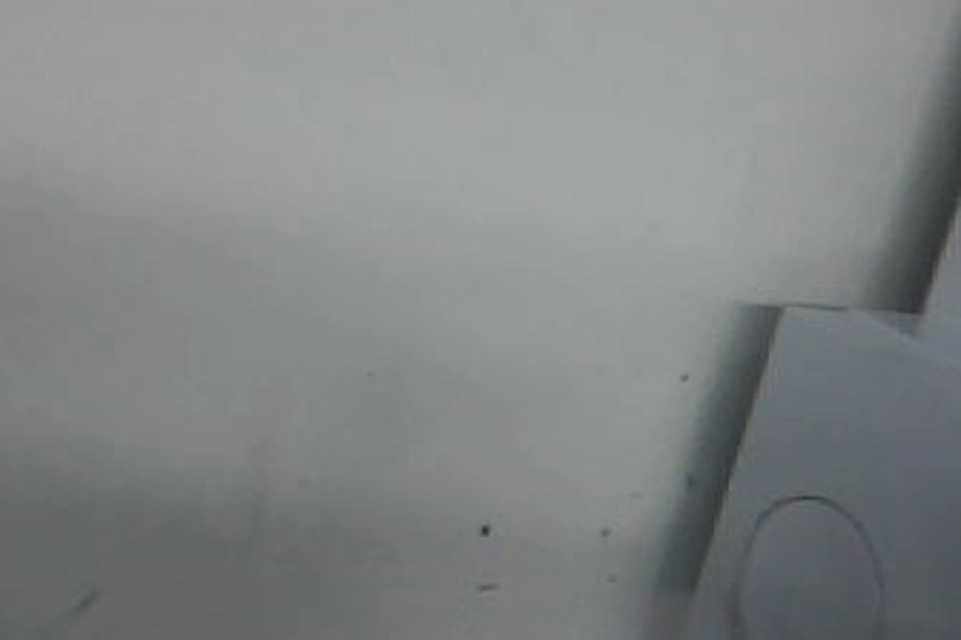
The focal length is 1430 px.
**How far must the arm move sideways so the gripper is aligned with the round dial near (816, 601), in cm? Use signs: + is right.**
6.2

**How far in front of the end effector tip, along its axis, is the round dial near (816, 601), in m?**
0.114

